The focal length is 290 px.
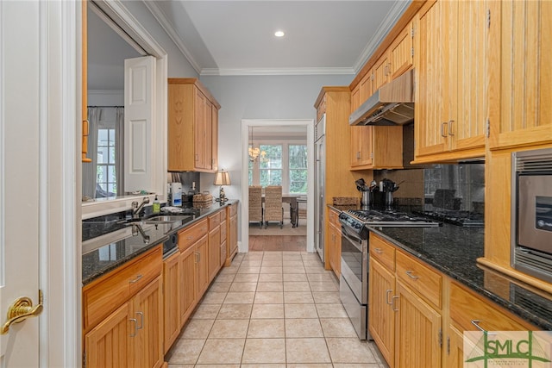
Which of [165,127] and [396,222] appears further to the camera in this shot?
[165,127]

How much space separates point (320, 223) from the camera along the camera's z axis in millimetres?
4176

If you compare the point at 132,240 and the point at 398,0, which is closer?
the point at 132,240

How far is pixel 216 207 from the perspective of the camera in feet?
11.4

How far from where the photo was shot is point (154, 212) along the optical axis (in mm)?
2742

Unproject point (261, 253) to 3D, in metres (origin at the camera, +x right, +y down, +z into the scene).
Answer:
(-0.23, 1.14, 4.68)

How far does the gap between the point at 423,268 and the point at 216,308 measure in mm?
2024

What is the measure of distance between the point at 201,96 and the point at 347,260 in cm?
268

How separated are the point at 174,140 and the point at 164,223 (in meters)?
1.52

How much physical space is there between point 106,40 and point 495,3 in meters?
3.91

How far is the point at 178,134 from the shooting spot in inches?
134

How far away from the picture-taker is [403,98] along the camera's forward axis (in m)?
2.05

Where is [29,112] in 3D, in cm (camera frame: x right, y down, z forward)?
(-65, -19, 76)

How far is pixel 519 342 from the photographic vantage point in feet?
2.53

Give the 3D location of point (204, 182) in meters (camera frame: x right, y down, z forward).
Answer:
(-1.17, -0.03, 4.72)

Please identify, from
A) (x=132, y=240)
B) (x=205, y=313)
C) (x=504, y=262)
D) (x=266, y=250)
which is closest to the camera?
(x=504, y=262)

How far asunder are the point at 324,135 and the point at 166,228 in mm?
2538

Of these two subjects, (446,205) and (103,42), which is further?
(103,42)

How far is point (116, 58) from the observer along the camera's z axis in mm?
3967

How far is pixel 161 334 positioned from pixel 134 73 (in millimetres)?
2445

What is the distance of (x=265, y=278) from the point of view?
3.51 metres

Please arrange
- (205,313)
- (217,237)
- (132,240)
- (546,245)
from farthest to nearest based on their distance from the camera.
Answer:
(217,237) > (205,313) > (132,240) > (546,245)

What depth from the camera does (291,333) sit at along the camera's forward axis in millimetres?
2258
